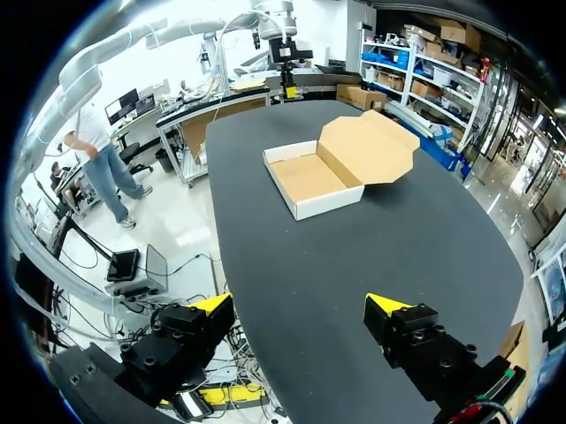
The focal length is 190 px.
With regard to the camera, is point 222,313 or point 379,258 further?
point 379,258

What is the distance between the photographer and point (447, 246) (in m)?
0.295

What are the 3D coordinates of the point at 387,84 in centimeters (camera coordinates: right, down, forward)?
(150.6, -234.7, 212.4)

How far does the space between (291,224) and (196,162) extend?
1.705 m

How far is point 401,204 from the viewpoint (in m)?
0.364

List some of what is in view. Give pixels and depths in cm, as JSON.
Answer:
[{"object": "box", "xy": [314, 177], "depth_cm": 41.1}]

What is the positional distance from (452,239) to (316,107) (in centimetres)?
78.5

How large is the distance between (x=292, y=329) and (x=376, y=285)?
5.59 inches

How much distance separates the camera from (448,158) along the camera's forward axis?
156.6 centimetres

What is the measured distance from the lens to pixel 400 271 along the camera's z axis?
0.272 m

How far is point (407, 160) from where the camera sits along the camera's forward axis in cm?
31.3

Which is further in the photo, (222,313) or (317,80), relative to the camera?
(317,80)

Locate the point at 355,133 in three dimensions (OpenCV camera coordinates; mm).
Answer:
(142, -225, 397)

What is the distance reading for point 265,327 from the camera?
229 mm

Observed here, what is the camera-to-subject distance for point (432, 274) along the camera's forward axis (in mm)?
263

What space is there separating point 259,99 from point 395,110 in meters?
1.976

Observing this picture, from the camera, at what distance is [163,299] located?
810 mm

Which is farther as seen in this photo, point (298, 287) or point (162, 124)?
point (162, 124)
